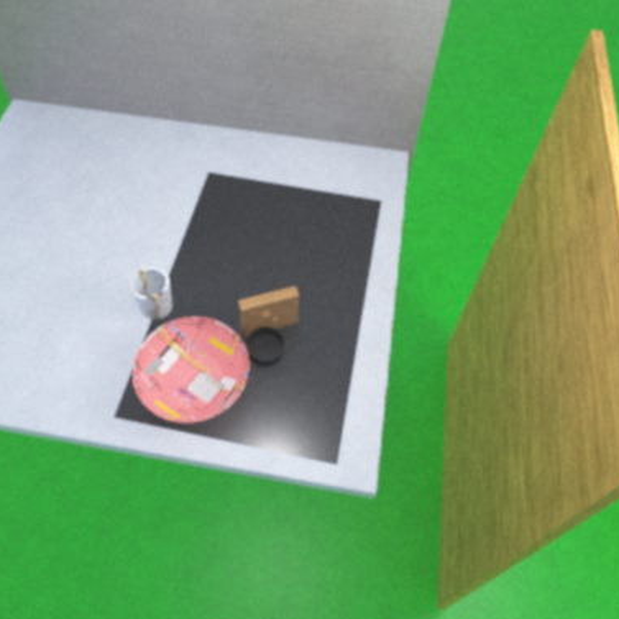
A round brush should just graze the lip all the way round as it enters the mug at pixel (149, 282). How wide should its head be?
approximately 61 mm
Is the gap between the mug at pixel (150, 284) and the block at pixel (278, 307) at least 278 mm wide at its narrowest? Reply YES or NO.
NO
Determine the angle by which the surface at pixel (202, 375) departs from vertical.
approximately 90°
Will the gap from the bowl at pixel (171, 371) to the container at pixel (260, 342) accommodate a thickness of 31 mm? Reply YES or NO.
NO
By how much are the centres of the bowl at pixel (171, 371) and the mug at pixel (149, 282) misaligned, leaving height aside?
approximately 182 mm
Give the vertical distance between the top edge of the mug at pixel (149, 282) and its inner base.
approximately 78 mm
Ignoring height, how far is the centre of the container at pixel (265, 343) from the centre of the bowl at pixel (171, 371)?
approximately 141 mm
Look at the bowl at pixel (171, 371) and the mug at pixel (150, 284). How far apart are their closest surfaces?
approximately 47 mm
